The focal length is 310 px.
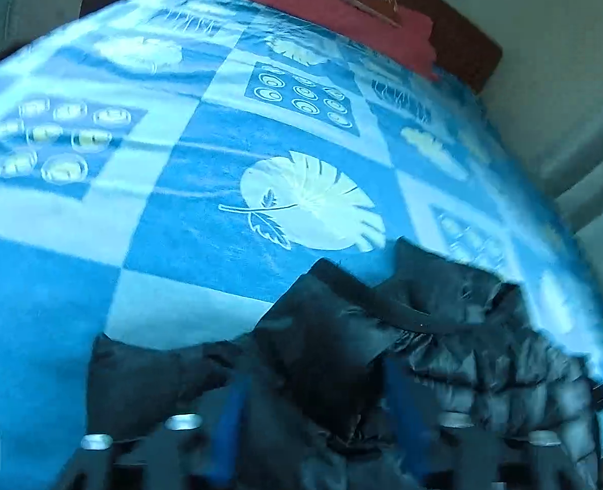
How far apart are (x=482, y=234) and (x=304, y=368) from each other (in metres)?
0.387

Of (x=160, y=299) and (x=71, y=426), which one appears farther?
(x=160, y=299)

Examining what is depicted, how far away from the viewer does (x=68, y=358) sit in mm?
115

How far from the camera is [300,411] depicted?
0.124 m

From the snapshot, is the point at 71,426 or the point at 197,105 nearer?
the point at 71,426

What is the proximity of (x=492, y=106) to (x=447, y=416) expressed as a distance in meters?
1.724

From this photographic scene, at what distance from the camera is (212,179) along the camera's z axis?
235 mm

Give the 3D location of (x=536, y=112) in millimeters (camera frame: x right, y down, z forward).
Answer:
(1013, -631, 1001)

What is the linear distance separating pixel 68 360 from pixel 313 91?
1.462 ft

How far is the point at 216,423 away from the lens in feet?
0.226

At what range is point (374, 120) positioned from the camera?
1.509 feet

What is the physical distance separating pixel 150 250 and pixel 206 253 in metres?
0.036

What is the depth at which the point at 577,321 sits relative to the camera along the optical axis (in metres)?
0.439

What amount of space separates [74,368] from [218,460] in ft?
0.359

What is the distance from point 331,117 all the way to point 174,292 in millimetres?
322

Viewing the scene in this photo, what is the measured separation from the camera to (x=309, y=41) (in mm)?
643

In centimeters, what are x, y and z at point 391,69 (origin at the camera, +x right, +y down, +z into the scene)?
(25.6, -53.7, 80.7)

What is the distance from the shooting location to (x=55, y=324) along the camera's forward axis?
12.0cm

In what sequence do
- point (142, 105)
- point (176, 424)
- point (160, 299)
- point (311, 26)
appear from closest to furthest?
point (176, 424) < point (160, 299) < point (142, 105) < point (311, 26)

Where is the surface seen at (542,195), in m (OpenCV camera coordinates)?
(0.834, -0.206, 0.849)

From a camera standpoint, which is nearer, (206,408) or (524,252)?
(206,408)

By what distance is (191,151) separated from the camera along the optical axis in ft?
0.803

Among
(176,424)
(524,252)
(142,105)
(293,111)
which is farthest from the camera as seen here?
(524,252)
